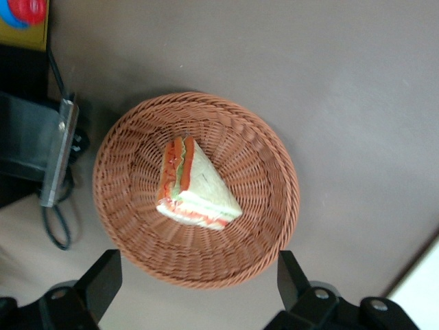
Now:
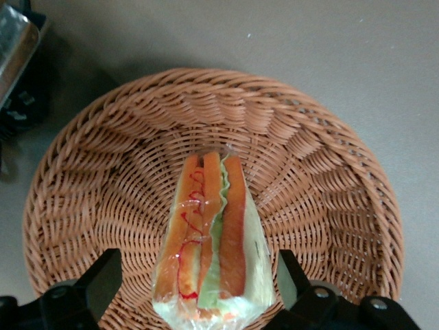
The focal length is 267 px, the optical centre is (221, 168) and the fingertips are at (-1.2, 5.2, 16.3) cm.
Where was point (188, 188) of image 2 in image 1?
[167, 158]
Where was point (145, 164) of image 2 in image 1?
[147, 155]
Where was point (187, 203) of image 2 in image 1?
[167, 165]
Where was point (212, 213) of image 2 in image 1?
[177, 166]
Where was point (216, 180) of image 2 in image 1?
[180, 151]
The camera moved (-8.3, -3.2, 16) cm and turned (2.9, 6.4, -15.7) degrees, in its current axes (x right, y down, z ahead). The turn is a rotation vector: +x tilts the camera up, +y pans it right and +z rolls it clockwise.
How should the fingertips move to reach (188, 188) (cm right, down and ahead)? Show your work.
Match in image 1: (167, 158)
Lens distortion: small
Without the rotation = (167, 158) rotated by (-2.9, -6.4, 15.7) degrees = (139, 153)
Parallax in x = 139 - 188 = -49 px
Pixels from centre = 139 - 221 = -82 px
Depth = (focal length * move right - pixels from centre * move ahead) / parallax = (267 * (-8.3) - (-82) * 16) / (-49) = (-2216.1 - (-1312)) / (-49) = -904.1 / (-49) = 18.5 cm
Right of the camera = (x - centre x) * depth / focal length = (188 - 221) * 18.5 / 267 = -2.3 cm
Down from the camera = (y - centre y) * depth / focal length = (188 - 168) * 18.5 / 267 = 1.4 cm
From the fingertips = (right, down, depth) - fingertips = (-2.3, 1.4, 18.5) - (-1.2, 5.2, 16.3) = (-1.1, -3.8, 2.2) cm
Between the fingers? no
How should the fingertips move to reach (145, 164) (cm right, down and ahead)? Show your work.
Match in image 1: (147, 155)
Lens distortion: small
Without the rotation = (147, 155) rotated by (-2.9, -6.4, 15.7) degrees = (119, 144)
Parallax in x = 119 - 145 = -26 px
Pixels from centre = 119 - 221 = -102 px
Depth = (focal length * move right - pixels from centre * move ahead) / parallax = (267 * (-8.3) - (-102) * 16) / (-26) = (-2216.1 - (-1632)) / (-26) = -584.1 / (-26) = 22.5 cm
Right of the camera = (x - centre x) * depth / focal length = (145 - 221) * 22.5 / 267 = -6.4 cm
Down from the camera = (y - centre y) * depth / focal length = (164 - 168) * 22.5 / 267 = -0.3 cm
From the fingertips = (right, down, depth) - fingertips = (-6.4, -0.3, 22.5) - (-1.2, 5.2, 16.3) = (-5.2, -5.5, 6.2) cm
Between the fingers? no
